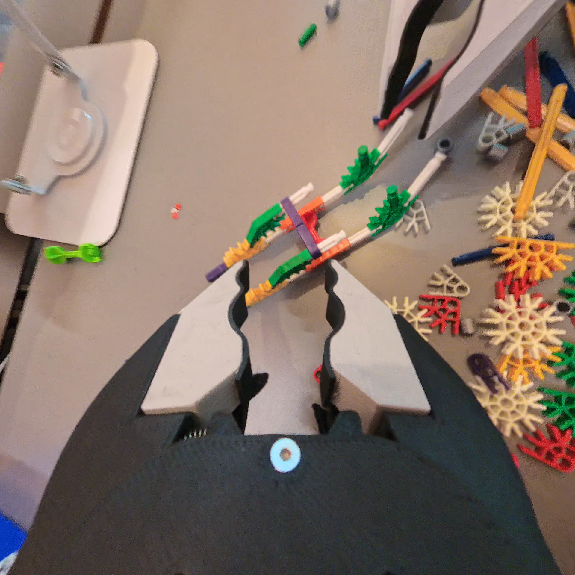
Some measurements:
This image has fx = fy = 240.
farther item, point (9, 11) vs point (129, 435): point (9, 11)
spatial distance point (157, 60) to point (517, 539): 0.39 m
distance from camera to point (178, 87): 0.24 m
